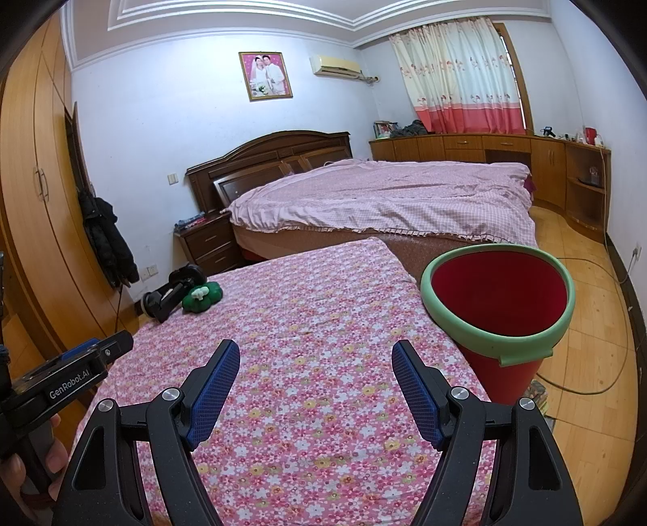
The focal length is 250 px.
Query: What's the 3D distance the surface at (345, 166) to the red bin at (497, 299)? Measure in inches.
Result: 95.0 inches
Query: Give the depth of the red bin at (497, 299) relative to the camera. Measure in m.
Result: 0.389 meters
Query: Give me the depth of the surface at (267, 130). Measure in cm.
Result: 223.7 centimeters
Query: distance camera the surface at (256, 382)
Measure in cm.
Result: 27.1 centimeters
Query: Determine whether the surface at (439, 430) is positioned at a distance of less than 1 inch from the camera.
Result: no
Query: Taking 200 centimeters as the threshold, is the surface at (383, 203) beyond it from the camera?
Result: no
